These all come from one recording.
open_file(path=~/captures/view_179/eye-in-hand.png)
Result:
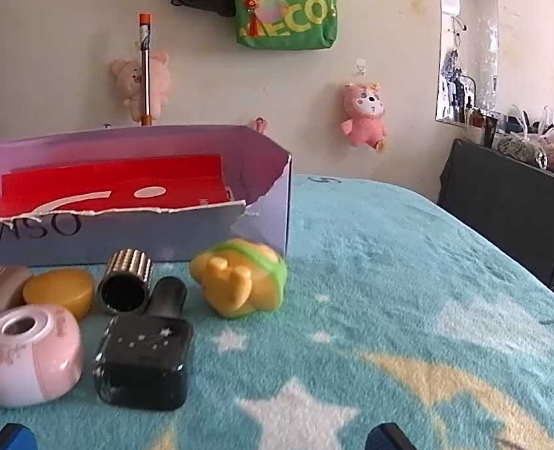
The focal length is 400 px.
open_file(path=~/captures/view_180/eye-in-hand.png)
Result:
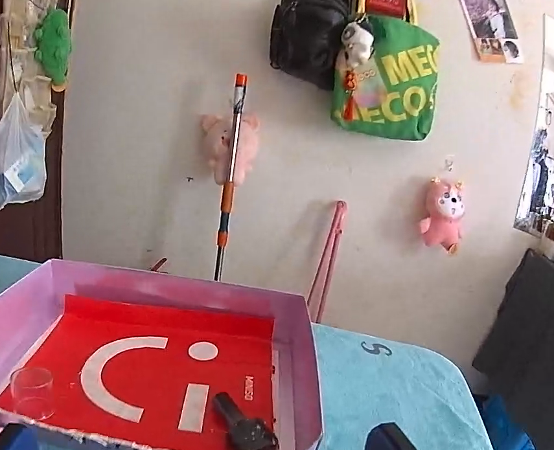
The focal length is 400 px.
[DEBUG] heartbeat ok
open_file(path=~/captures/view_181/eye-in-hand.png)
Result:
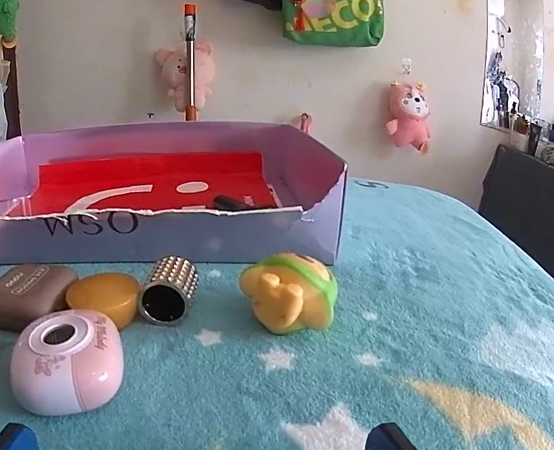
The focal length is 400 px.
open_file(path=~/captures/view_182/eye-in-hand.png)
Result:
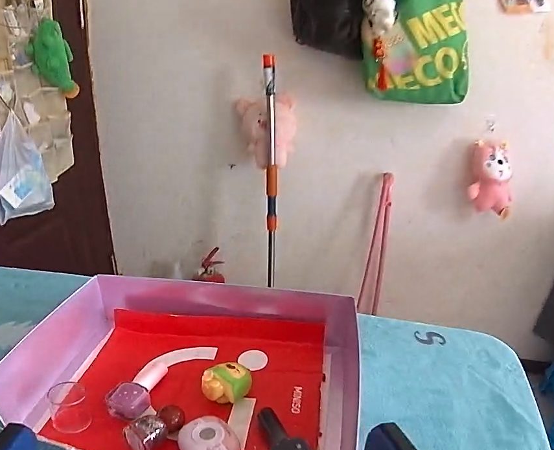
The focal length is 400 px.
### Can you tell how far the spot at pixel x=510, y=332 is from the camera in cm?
137 cm

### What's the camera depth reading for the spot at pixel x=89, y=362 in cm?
38 cm

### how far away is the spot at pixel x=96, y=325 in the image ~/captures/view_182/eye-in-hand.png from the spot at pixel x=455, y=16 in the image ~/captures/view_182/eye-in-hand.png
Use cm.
117 cm

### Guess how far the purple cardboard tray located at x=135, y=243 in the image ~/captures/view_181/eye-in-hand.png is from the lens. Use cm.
23 cm

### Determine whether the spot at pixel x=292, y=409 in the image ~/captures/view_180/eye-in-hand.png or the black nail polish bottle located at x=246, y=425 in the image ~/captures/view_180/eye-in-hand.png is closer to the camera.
The black nail polish bottle located at x=246, y=425 in the image ~/captures/view_180/eye-in-hand.png

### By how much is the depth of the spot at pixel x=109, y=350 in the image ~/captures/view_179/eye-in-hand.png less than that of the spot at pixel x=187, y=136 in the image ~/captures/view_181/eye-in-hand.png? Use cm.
30 cm

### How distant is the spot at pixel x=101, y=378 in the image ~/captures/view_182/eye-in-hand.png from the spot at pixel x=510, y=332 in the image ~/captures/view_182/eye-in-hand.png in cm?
154 cm

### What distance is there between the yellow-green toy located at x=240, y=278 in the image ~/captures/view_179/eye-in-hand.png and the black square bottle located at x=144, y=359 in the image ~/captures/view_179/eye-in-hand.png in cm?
6 cm

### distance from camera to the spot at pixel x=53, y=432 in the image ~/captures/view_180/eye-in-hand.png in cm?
22 cm

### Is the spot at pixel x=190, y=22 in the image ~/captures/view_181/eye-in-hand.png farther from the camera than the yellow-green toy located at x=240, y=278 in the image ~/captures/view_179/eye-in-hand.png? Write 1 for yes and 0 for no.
1

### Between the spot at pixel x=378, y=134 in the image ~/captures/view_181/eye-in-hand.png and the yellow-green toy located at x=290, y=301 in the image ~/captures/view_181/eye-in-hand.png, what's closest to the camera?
The yellow-green toy located at x=290, y=301 in the image ~/captures/view_181/eye-in-hand.png

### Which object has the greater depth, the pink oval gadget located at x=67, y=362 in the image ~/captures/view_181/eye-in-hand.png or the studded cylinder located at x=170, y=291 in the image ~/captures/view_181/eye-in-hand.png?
The studded cylinder

